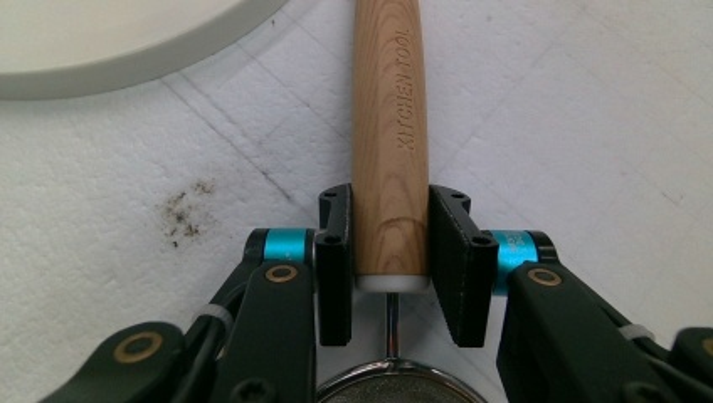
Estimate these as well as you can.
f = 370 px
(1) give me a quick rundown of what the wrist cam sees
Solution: A black two-jaw gripper with blue cylindrical parts is closed around a wooden handle marked KITCHEN TOOL, with a metal mesh piece at the bottom of the frame. The surface underneath is white and textured, with a patch of dark specks on the left. Part of a round, pale object shows in the top left corner.
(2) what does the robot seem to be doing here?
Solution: Gripping a strainer-like kitchen tool
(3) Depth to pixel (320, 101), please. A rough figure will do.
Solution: 0.12 meters
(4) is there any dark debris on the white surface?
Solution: Yes, there's a small patch of dark specks on it.
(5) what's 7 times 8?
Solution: 7 times 8 is 56.
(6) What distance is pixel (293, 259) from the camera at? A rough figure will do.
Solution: 0.08 meters
